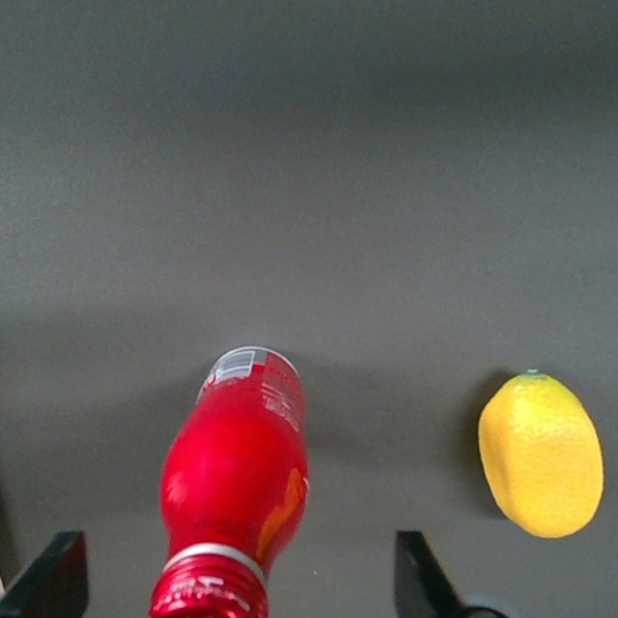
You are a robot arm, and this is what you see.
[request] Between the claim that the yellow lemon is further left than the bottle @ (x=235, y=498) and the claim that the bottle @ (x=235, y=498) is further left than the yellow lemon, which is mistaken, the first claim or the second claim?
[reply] the first claim
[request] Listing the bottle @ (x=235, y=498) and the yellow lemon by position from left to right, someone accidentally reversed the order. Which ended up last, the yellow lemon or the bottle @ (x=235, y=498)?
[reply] the bottle
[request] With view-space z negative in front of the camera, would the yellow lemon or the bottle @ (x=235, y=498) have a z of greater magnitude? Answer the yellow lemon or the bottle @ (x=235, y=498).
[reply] the yellow lemon
